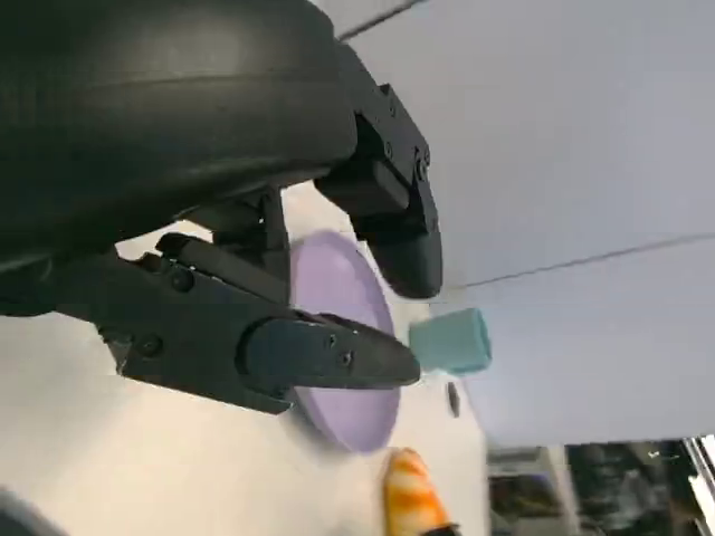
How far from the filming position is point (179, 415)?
0.237m

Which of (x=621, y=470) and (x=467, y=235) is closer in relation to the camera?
(x=467, y=235)

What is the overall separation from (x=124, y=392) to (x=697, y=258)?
0.635 meters

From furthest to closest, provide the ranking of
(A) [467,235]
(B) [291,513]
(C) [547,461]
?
(C) [547,461] > (A) [467,235] > (B) [291,513]

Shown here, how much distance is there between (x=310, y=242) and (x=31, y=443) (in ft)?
0.791

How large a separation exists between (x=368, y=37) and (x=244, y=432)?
0.471m

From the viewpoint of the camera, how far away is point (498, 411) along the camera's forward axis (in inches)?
30.92

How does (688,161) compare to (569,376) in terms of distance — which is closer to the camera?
(688,161)

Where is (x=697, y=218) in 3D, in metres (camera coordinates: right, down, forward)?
(0.402, -0.062, 0.523)

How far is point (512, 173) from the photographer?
56.7cm

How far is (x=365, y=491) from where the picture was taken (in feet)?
1.316

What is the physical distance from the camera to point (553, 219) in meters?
0.582

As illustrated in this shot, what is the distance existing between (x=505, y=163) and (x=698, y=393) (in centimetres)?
44.7

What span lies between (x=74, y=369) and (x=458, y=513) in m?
0.577

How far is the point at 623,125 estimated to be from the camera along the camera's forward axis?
49.8 centimetres

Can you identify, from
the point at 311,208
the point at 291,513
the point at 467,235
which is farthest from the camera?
the point at 467,235

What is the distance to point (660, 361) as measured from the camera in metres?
0.630

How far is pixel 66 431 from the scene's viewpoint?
18.4cm

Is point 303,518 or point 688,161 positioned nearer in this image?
point 303,518

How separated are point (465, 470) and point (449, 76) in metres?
0.575

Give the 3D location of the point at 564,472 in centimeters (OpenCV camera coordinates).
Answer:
(83.8, 85.1, 181.7)

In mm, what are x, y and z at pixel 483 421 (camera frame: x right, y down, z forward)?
(221, 282, 812)

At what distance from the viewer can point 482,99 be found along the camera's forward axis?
0.531m
